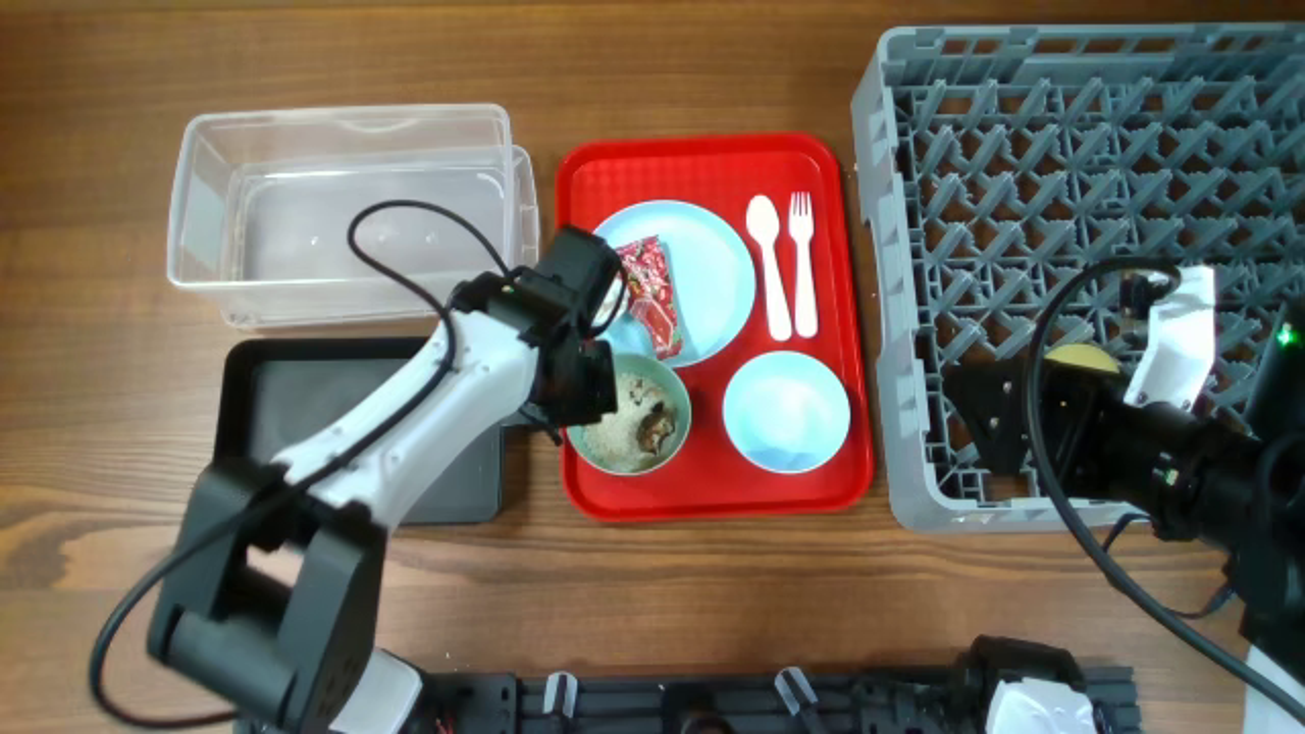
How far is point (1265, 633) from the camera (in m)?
0.382
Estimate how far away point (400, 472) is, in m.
0.473
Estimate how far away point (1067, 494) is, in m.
0.493
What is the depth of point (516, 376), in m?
0.574
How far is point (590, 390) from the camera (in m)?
0.774
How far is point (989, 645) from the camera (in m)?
0.714
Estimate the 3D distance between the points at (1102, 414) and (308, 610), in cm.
40.6
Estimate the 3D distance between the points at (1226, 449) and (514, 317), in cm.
39.8
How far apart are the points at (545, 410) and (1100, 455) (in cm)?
41.6
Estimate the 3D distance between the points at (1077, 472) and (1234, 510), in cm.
7.7
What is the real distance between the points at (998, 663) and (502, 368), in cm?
43.1
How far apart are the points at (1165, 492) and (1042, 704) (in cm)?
26.3
